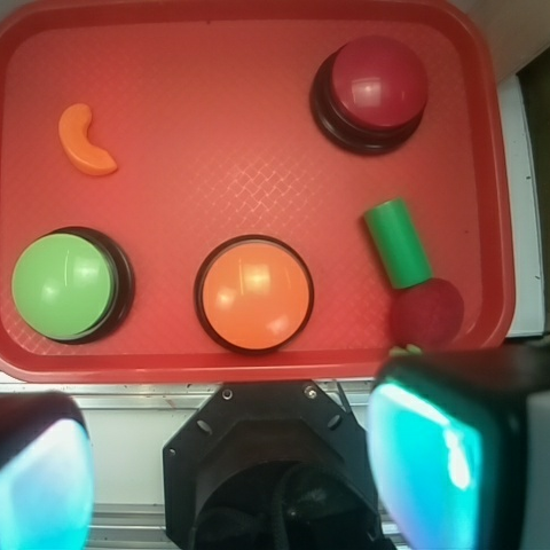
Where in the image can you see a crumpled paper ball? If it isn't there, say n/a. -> n/a
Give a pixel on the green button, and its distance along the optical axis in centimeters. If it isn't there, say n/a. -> [69, 285], 27.1 centimetres
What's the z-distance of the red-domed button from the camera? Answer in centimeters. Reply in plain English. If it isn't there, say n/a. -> In camera coordinates, the red-domed button has a depth of 27.3 centimetres.
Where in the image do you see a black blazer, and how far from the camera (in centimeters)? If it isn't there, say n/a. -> n/a
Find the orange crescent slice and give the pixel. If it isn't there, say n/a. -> [83, 141]
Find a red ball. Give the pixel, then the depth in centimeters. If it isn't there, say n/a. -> [427, 312], 27.2 centimetres
